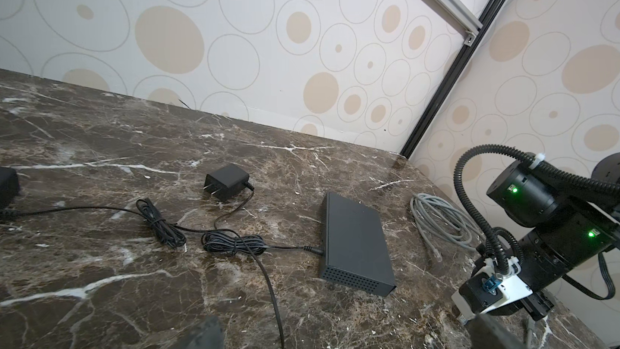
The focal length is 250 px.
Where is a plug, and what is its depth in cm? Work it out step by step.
Location: (226, 182)
Edge pixels: (220, 168), (232, 196)
Span in pixels = √((232 - 220)² + (196 - 168)²) = 30 px
Real span ≈ 4.1 cm
Depth = focal length × real span / span in pixels = 250 × 4.1 / 30 = 34.2 cm
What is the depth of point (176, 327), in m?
0.211
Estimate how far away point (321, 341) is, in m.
0.257
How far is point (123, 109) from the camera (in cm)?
40.2
